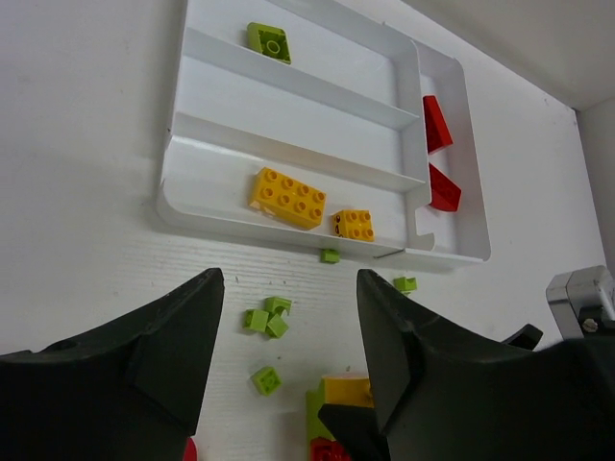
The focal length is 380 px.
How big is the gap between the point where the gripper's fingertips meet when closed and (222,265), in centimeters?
16.7

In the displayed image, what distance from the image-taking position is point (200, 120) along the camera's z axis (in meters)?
0.290

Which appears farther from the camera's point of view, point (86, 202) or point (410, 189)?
point (410, 189)

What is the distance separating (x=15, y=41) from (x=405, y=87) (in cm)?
37.6

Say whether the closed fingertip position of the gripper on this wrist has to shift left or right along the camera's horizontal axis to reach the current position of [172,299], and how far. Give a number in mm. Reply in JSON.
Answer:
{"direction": "left", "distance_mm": 34}

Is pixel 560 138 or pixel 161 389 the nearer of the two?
pixel 161 389

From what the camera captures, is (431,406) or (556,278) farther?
(556,278)

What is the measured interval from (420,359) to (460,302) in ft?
1.312

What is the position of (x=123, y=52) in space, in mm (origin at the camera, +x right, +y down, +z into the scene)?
(-151, -149, 302)

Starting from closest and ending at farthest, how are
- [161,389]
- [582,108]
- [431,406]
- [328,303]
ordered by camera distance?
[431,406] < [161,389] < [328,303] < [582,108]

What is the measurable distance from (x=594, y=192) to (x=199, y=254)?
0.776m

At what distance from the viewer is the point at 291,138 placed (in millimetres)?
365

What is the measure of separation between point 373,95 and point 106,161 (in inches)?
11.73

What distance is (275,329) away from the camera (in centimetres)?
29.7

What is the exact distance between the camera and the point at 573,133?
0.721 metres

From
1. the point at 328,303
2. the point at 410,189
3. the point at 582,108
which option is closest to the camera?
the point at 328,303

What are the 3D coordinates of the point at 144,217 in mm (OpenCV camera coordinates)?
(-124, -14, 281)

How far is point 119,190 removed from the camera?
10.90 inches

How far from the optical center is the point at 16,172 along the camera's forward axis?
0.247 meters

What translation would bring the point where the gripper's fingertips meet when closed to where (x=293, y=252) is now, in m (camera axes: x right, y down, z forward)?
(-0.008, -0.002, 0.190)

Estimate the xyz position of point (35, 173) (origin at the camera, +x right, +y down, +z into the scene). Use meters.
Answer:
(-0.186, -0.042, 0.252)

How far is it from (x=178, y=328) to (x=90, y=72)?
0.902 feet

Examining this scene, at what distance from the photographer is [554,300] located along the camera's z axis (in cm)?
17.6

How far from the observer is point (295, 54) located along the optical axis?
39.3 centimetres

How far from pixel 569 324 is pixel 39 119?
34.5 cm

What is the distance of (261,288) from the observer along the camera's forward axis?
316 mm

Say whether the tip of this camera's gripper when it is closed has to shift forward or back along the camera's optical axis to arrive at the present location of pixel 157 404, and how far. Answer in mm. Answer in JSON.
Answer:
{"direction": "back", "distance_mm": 65}
